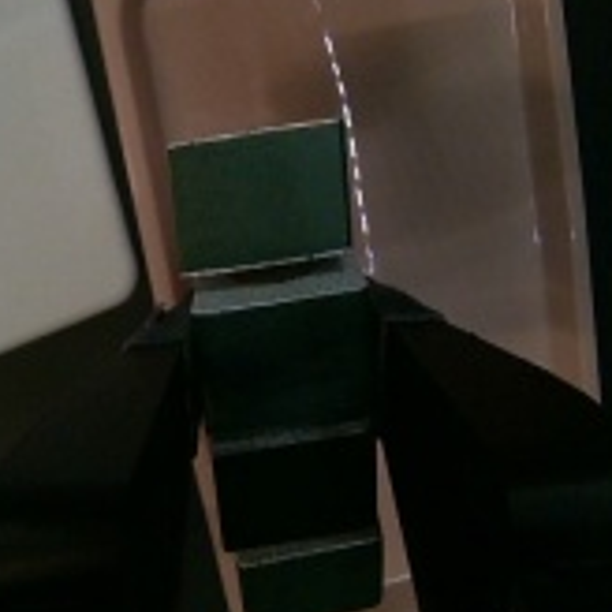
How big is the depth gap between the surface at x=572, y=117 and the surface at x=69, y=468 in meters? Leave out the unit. 0.134
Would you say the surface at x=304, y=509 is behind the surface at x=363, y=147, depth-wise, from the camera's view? no
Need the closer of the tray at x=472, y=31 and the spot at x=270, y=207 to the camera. spot at x=270, y=207
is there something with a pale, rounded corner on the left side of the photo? yes, there's a pale object with a rounded corner on the left.
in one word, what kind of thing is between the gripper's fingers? block
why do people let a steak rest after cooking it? resting helps the meat hold on to its juices when you cut it.
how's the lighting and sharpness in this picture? dim and a bit blurry
